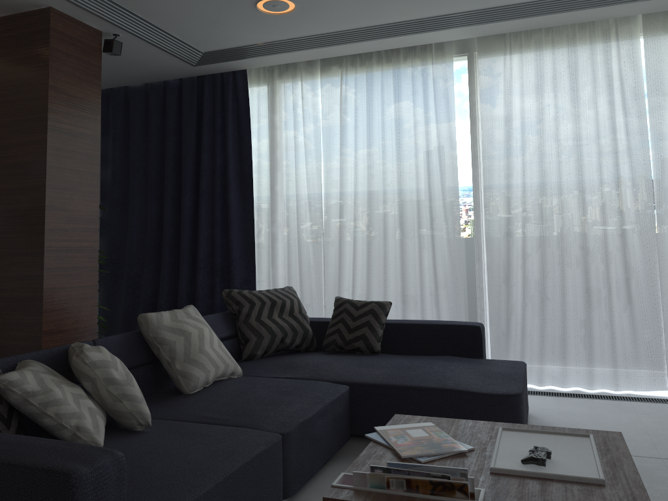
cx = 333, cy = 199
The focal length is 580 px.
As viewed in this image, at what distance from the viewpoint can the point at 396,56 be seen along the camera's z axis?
4.61 meters

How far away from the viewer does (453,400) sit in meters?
2.82

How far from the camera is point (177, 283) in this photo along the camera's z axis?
16.8ft

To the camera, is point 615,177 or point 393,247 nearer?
point 615,177

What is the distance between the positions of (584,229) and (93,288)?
11.0ft

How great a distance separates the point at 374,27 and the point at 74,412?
3104 millimetres

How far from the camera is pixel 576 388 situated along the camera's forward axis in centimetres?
400

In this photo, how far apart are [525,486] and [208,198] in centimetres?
390

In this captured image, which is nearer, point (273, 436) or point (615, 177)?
point (273, 436)

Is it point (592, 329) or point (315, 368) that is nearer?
point (315, 368)

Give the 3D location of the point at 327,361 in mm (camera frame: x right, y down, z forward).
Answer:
(-40, 944, 3360)

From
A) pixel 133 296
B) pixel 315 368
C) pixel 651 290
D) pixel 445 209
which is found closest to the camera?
pixel 315 368

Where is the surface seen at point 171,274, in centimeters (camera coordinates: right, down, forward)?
(-144, 67, 510)

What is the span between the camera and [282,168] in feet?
16.2

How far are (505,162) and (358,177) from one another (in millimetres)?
1149

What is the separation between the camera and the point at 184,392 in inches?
106

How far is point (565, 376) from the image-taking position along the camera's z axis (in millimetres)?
3949

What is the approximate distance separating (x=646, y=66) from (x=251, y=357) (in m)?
3.28

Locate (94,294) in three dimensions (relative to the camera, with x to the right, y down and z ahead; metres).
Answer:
(-1.61, 0.64, 3.87)

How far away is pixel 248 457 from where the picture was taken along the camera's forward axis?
1.93 meters

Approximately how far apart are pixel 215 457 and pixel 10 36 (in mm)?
3141

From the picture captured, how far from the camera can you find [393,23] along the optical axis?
4.01 m

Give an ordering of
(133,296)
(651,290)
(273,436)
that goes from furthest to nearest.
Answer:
(133,296) → (651,290) → (273,436)
